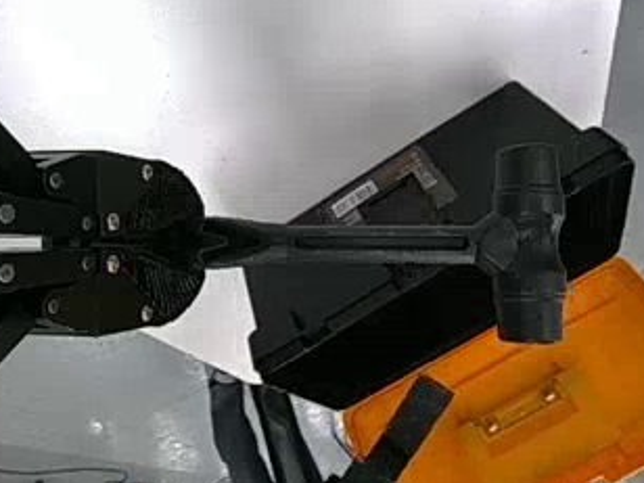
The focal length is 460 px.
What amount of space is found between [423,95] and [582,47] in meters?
0.174

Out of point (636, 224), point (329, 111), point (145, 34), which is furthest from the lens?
point (636, 224)

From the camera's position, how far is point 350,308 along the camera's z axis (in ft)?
1.240

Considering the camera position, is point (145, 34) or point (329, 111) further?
point (329, 111)

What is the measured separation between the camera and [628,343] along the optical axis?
18.08 inches

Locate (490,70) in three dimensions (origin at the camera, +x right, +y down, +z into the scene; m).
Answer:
(0.158, -0.161, 0.416)

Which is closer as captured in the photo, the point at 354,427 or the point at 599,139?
the point at 599,139

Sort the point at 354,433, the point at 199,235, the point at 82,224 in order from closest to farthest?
the point at 82,224 → the point at 199,235 → the point at 354,433

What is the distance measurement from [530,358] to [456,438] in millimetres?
122

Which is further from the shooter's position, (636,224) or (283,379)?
(636,224)

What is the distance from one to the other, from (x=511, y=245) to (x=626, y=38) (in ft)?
5.875

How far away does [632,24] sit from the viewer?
4.776 ft

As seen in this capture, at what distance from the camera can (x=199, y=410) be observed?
8.214 feet

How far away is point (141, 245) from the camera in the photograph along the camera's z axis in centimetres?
15.2

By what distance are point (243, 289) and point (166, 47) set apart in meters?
0.292

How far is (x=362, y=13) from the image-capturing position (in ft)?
1.110

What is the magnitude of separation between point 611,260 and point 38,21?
0.552 m

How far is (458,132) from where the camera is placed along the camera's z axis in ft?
1.399

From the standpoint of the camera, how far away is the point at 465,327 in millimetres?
500

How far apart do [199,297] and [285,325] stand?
161 mm

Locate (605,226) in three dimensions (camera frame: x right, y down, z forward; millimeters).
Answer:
(286, -15, 441)

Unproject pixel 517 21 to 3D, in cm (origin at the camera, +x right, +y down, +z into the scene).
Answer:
(17.2, -19.3, 38.7)

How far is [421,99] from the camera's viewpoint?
0.415m
